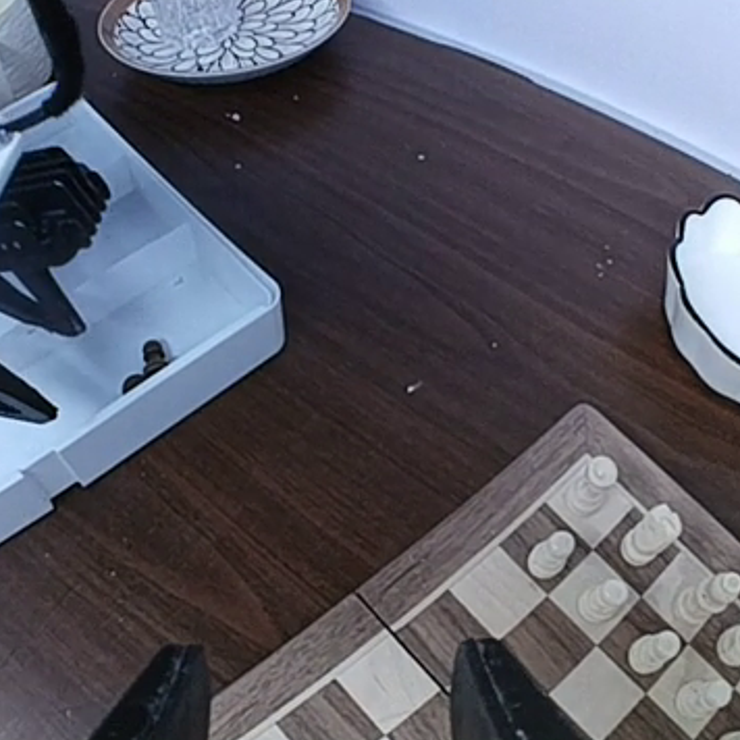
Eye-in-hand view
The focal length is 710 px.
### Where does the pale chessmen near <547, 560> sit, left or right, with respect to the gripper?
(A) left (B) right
B

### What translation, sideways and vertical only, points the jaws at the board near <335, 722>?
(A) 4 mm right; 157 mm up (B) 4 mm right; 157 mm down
B

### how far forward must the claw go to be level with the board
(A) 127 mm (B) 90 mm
B

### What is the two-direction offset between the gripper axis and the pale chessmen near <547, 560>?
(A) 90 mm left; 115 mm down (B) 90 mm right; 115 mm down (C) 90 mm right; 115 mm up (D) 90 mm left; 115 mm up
B

